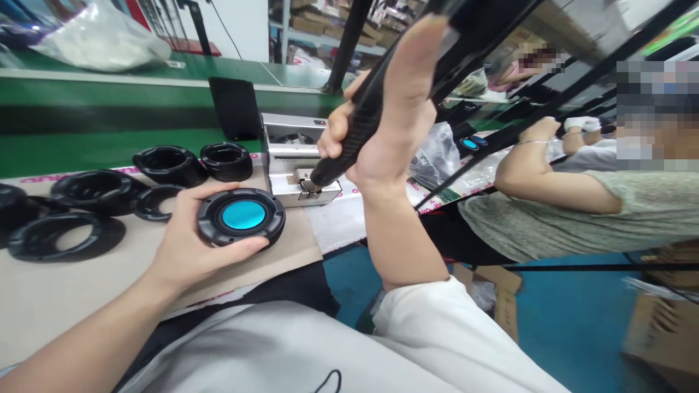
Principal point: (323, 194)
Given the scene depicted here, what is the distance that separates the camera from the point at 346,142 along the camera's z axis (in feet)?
0.496

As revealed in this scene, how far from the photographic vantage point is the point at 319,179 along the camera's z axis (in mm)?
214

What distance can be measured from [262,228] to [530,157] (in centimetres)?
68.3

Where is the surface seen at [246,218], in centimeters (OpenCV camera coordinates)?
(-7.9, 3.3, 17.6)

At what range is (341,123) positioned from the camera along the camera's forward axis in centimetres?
13.4

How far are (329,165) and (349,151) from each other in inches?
1.63

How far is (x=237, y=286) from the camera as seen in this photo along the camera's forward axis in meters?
0.256

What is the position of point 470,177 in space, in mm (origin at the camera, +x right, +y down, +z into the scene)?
(502, -75, 584)

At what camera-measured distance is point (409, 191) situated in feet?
1.594

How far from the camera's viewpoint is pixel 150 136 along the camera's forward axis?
24.55 inches

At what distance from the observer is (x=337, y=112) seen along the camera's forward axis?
0.138 metres

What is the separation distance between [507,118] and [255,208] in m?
1.754

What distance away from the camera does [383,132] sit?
110mm

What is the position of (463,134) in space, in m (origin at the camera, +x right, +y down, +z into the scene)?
(0.436, -0.247, 0.531)

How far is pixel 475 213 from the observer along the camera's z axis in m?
0.661

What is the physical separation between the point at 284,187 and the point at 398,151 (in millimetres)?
211
